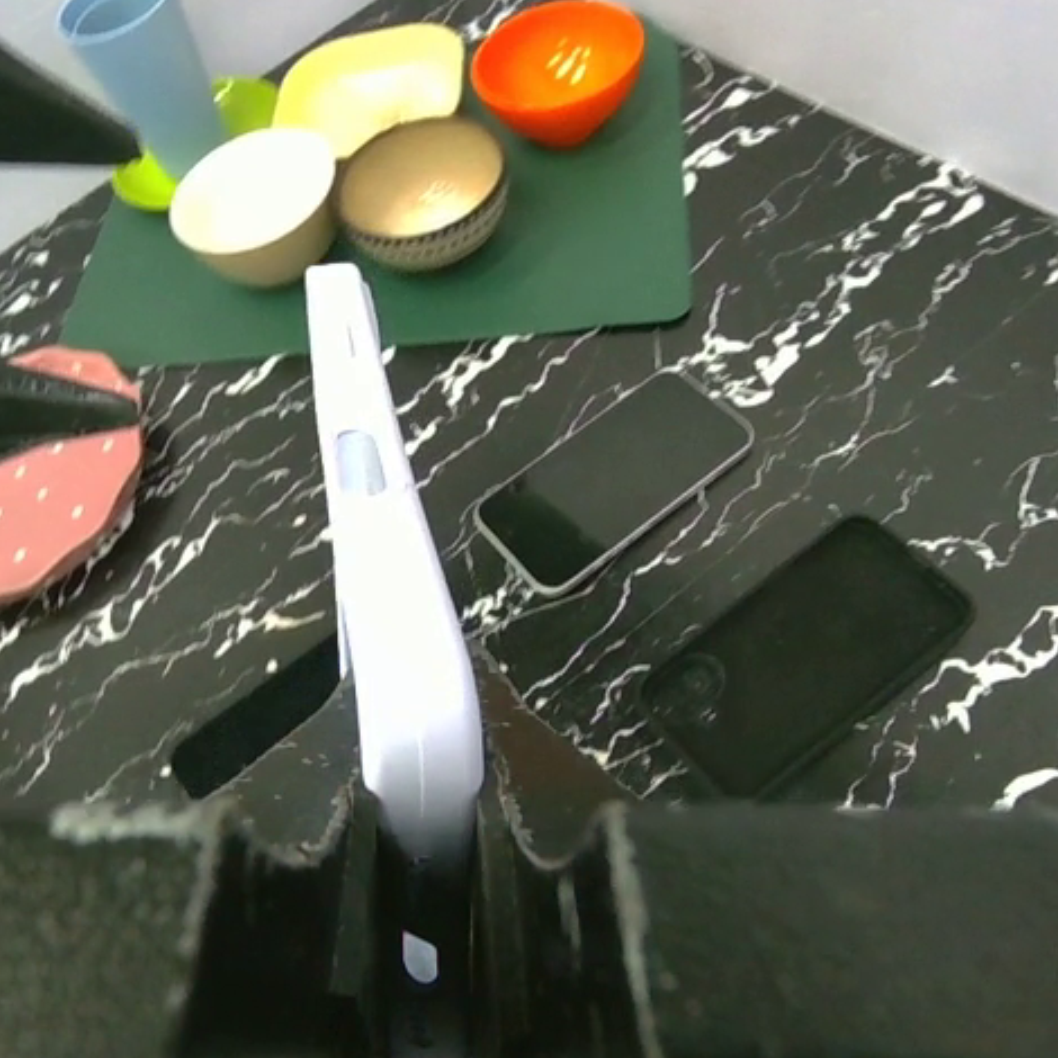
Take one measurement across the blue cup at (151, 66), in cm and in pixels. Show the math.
Physical size ≈ 7.2 cm
Edge pixels: (110, 97), (192, 37)
Size in the image = √((192 - 110)² + (97 - 37)²) = 102 px
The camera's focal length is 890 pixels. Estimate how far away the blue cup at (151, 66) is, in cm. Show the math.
Depth = focal length · physical size / size in the image = 890 · 7.2 / 102 = 62.8 cm
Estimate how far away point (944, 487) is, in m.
0.438
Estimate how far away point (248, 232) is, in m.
0.601
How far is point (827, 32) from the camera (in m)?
0.548
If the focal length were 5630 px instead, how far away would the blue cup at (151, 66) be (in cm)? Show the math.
Depth = focal length · physical size / size in the image = 5630 · 7.2 / 102 = 397.4 cm
